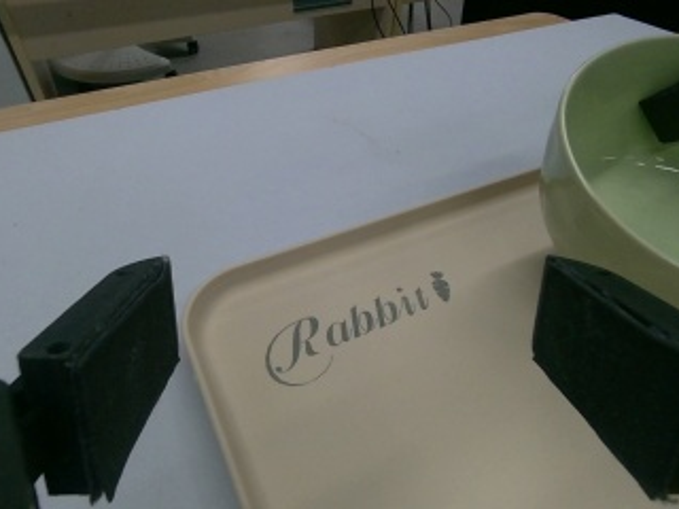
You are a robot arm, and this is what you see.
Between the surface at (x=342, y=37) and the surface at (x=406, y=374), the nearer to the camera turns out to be the surface at (x=406, y=374).
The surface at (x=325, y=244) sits 24.7 cm from the camera.
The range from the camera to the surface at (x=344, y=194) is 29.5 cm.
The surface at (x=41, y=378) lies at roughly 6.1 cm from the camera.
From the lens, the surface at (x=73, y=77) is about 156.6 cm away.
